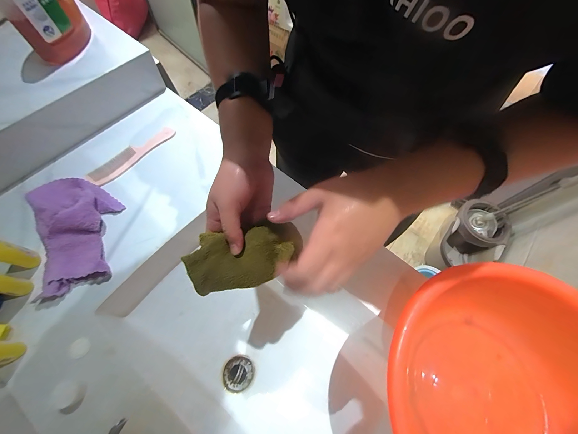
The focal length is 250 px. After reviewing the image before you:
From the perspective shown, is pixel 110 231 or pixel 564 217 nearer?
pixel 110 231

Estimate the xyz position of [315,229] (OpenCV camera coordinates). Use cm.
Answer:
(2.8, 1.3, 26.0)

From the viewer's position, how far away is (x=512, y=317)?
439 millimetres

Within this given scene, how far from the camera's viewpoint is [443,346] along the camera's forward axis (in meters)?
0.44

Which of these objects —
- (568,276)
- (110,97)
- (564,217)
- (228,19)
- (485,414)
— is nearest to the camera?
(228,19)

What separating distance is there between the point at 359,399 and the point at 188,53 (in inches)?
89.15

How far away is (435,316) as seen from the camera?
1.527 ft

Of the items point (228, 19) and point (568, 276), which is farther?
point (568, 276)

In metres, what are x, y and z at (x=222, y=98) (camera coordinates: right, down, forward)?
(-0.091, -0.163, 0.341)

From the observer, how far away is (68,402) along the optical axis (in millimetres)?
372

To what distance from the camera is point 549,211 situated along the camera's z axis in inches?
42.40

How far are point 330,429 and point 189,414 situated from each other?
0.871ft

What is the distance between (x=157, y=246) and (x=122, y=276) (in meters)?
0.08

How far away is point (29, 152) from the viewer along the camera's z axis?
518 millimetres

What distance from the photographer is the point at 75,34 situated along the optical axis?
0.56 m

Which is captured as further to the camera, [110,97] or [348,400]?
[110,97]

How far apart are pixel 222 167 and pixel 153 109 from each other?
46.0cm

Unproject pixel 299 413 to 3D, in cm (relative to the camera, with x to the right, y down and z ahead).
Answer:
(2.1, 38.3, 48.7)

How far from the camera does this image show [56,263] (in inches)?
17.42

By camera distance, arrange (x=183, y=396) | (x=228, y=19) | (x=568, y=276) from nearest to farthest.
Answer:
(x=228, y=19), (x=183, y=396), (x=568, y=276)

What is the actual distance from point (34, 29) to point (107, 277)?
0.50m

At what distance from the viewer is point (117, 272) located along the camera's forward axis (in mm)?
462

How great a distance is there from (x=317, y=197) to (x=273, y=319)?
39.9cm
